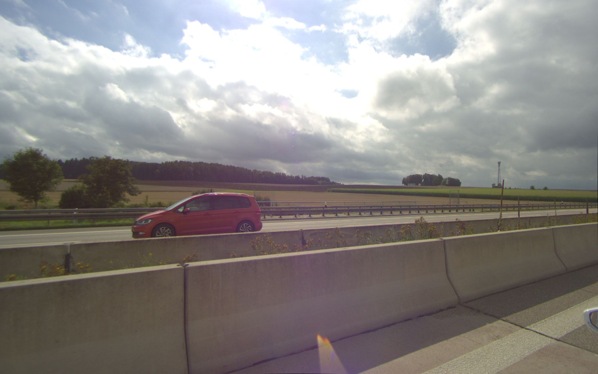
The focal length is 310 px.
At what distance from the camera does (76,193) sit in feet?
152

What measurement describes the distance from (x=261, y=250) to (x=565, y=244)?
6.41 m

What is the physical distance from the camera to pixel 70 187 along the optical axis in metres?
46.6

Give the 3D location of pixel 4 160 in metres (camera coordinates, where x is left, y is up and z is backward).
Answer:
(33.09, 3.14, -34.18)

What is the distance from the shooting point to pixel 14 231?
13590 mm

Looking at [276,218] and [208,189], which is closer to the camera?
[276,218]

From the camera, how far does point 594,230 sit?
7.47 m

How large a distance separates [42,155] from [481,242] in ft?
151

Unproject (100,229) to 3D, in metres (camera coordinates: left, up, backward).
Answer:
(9.33, -1.79, -14.22)

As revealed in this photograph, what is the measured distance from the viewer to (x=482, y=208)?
37.8 metres

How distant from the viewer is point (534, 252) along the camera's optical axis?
575 cm

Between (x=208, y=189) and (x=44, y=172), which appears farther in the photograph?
(x=208, y=189)

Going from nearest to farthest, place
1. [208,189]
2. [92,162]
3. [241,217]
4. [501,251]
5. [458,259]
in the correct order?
1. [458,259]
2. [501,251]
3. [241,217]
4. [92,162]
5. [208,189]

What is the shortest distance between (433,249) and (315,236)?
89.2 inches

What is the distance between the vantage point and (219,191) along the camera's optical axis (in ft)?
163

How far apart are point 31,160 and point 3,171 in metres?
3.03

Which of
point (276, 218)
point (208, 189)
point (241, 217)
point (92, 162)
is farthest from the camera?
point (208, 189)

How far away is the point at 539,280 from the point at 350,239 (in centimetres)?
326

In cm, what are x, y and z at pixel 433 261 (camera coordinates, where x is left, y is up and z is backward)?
(-182, -95, -424)

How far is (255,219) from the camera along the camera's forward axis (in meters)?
11.5

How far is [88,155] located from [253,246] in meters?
38.1

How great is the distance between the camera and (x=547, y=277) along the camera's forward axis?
536 cm
